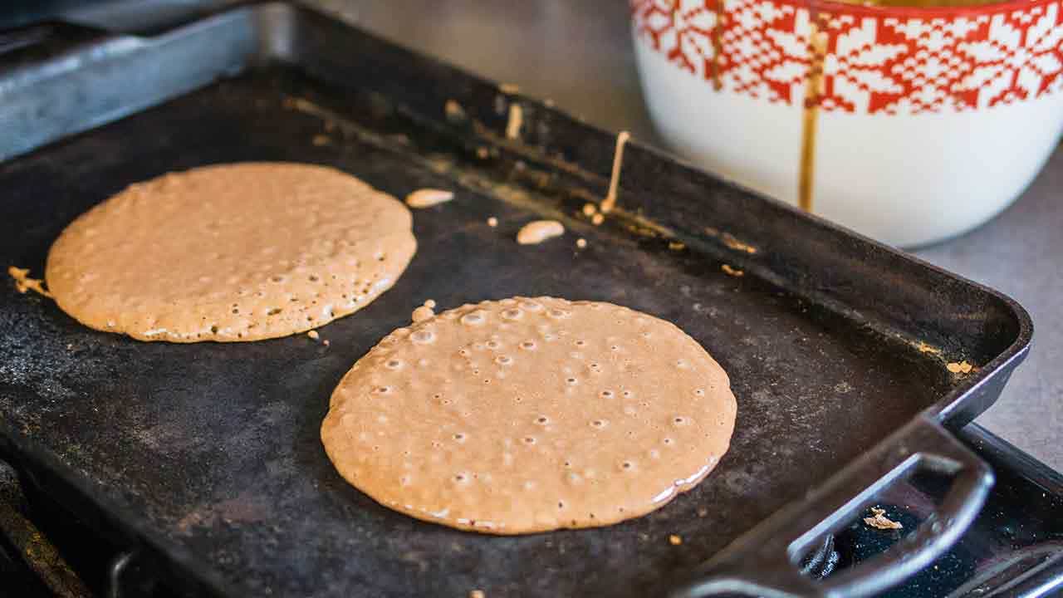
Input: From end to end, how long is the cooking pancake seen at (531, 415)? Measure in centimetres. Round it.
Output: 12 centimetres
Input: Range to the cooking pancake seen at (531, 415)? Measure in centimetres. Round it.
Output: 51 centimetres
